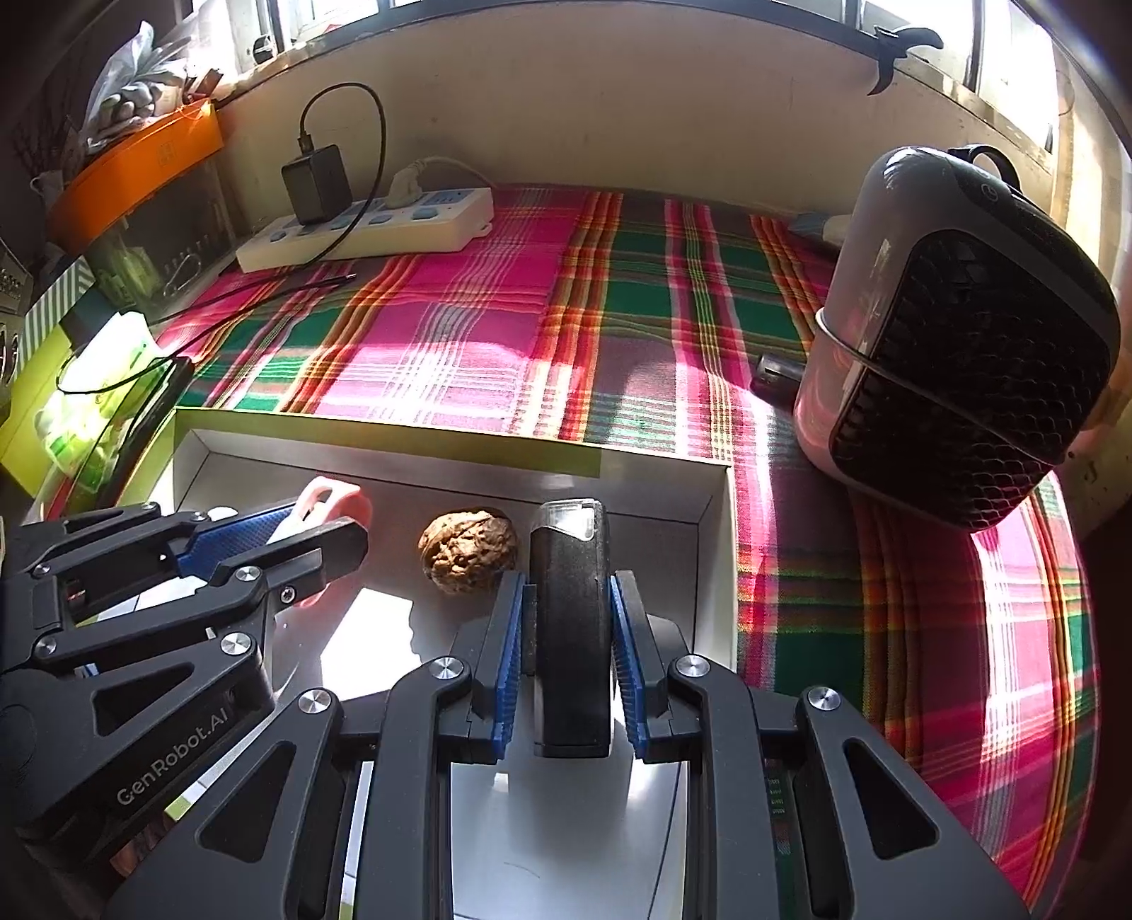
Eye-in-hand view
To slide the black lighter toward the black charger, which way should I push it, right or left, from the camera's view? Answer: left
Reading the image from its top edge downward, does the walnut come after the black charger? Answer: yes
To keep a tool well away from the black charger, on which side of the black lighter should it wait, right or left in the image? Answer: right
